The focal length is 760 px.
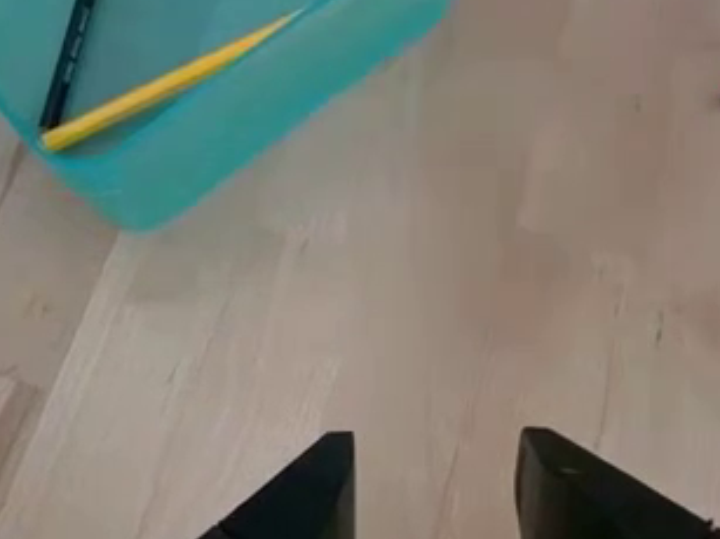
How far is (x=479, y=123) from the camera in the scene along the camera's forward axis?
0.31 metres

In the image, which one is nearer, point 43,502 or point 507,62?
point 43,502

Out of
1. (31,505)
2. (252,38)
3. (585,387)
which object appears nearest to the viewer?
(31,505)

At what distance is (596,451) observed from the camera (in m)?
0.26

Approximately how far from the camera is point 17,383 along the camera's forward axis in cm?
26.5

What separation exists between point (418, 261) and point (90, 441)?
135 millimetres

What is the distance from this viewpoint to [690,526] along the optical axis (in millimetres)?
72

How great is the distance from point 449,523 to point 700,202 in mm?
160

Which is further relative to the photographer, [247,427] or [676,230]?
[676,230]

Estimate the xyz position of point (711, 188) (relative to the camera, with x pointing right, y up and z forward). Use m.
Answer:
(0.139, 0.032, 0.304)

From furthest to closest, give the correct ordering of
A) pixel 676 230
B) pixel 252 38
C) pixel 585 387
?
pixel 252 38
pixel 676 230
pixel 585 387

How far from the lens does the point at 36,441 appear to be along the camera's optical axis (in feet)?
0.84

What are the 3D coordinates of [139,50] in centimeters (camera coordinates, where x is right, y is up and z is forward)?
(-9.1, 8.9, 31.8)

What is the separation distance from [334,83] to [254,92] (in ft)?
0.17

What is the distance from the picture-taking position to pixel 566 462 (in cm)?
9.0

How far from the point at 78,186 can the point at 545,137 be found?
178 mm

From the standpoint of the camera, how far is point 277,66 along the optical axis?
257mm

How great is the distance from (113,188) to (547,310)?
0.16m

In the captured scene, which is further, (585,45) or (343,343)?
(585,45)

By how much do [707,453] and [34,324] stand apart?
0.24m

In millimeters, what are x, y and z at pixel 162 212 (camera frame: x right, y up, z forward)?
(-72, 21, 279)

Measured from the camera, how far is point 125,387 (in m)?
0.27

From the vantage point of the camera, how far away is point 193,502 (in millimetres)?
251
